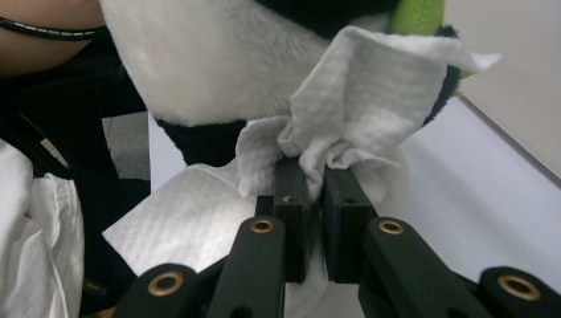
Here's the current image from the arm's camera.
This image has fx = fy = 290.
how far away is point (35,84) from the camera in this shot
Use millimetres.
385 millimetres
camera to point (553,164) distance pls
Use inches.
8.3 inches
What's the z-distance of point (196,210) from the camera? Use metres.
0.122 metres
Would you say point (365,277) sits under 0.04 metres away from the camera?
no
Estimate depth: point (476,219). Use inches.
8.0 inches
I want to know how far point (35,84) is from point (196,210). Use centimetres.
41.4 centimetres
